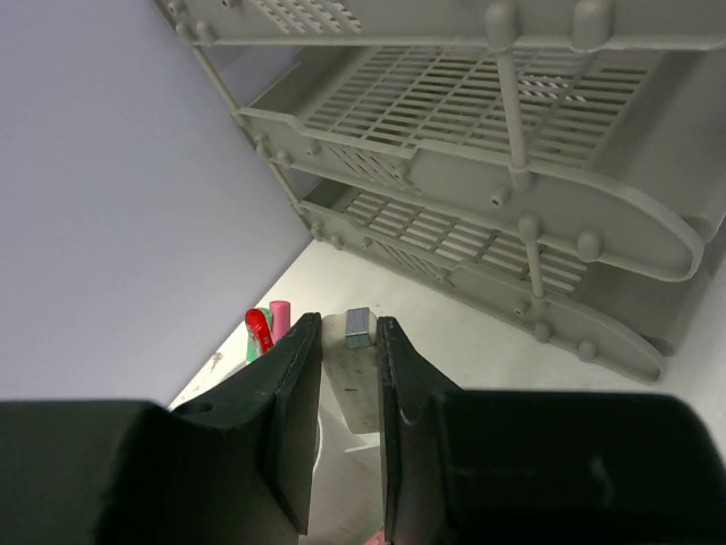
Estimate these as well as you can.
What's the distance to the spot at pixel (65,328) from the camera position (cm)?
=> 31.1 cm.
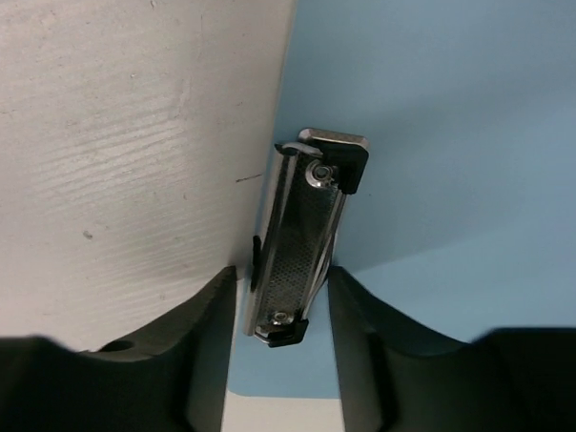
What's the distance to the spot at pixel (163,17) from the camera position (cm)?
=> 9.5 cm.
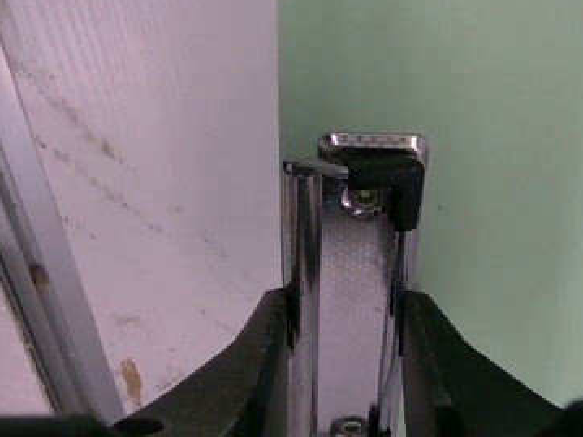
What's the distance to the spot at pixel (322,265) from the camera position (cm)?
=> 14.8 cm.
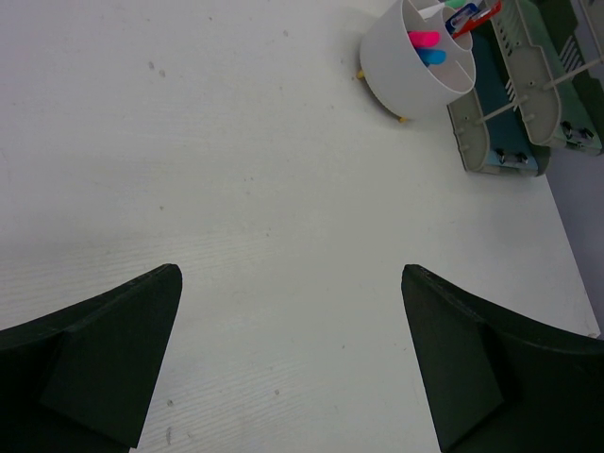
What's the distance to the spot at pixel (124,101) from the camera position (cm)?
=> 31.4 cm.
